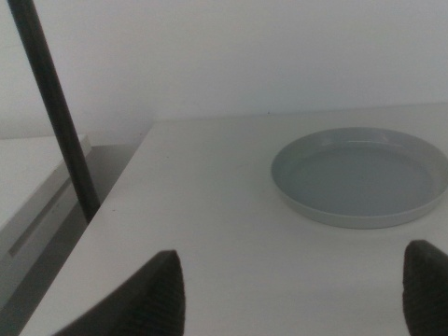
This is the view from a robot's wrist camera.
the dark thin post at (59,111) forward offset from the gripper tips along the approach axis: 294 millimeters
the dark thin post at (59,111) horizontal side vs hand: left
